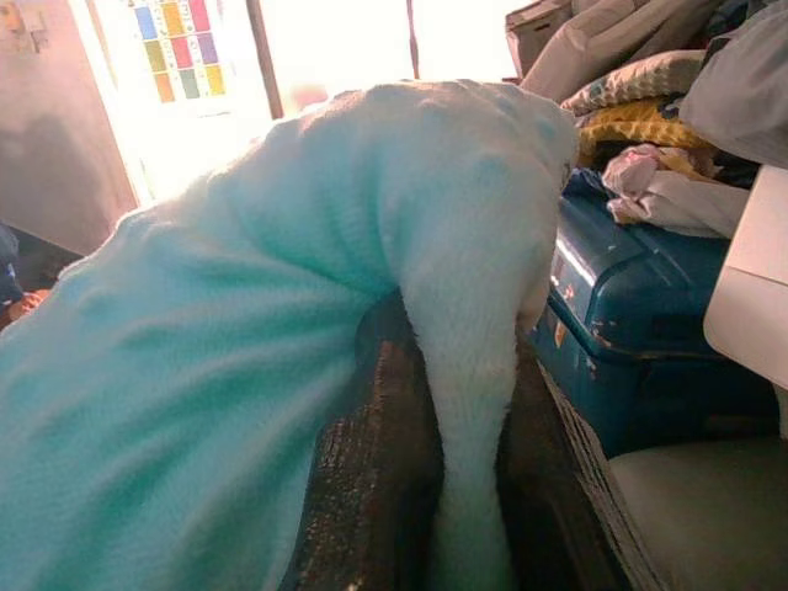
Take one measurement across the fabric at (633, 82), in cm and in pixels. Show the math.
True size: about 5.6 cm
Edge pixels: (629, 64), (637, 100)
Size in pixels = sqrt((637 - 629)^2 + (100 - 64)^2) = 37 px
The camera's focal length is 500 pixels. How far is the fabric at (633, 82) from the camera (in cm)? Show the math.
Distance from the camera = focal length * true size / size in pixels = 500 * 5.6 / 37 = 75.7 cm
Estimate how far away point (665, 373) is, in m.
0.604
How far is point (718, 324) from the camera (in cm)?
52.9
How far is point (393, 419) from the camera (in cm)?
6.1
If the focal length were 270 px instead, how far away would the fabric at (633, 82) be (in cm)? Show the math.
Distance from the camera = focal length * true size / size in pixels = 270 * 5.6 / 37 = 40.9 cm
